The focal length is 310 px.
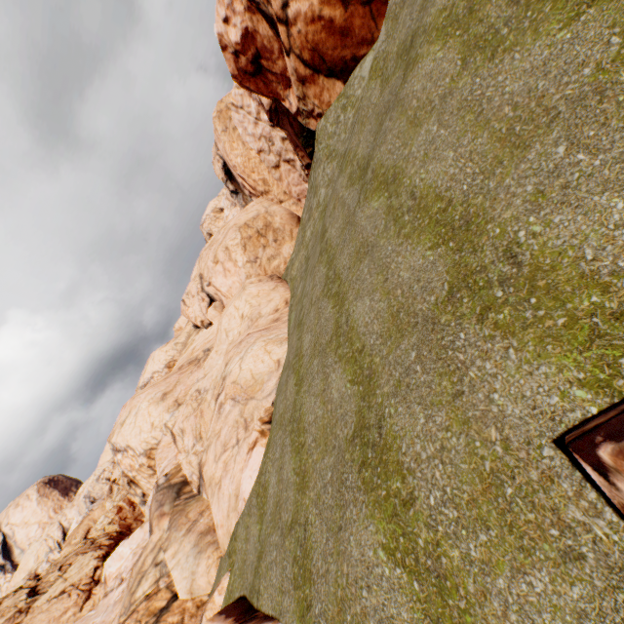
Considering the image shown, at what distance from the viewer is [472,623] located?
303 centimetres

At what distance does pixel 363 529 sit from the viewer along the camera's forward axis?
4395 millimetres

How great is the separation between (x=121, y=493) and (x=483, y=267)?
272ft

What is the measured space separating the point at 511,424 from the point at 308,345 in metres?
7.54

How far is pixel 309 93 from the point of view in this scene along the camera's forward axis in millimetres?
23078

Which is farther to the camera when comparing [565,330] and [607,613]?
[565,330]

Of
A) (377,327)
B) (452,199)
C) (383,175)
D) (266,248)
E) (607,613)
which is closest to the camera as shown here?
(607,613)

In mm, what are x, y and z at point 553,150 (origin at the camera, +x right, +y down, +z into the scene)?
(2802, -1874, 3623)

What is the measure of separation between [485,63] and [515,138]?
2047mm

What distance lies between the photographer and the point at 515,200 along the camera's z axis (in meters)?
3.90

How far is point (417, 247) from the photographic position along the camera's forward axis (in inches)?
221

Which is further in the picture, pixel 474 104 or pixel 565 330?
pixel 474 104

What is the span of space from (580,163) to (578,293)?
1.48 meters

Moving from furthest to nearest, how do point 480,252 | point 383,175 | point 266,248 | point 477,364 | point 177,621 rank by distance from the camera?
point 266,248 → point 177,621 → point 383,175 → point 480,252 → point 477,364

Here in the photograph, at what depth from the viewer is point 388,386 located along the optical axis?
17.0 feet

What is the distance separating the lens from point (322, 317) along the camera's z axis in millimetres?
9898

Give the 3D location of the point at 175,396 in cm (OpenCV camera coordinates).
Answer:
(-1348, 830, 3070)

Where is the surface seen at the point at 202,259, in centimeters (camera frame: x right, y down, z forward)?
(-1440, -685, 4097)

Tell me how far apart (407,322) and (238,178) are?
77.8 m

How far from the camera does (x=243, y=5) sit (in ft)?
73.1

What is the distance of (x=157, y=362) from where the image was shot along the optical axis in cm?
4844

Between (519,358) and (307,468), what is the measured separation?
5.45 m

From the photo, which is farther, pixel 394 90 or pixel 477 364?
pixel 394 90
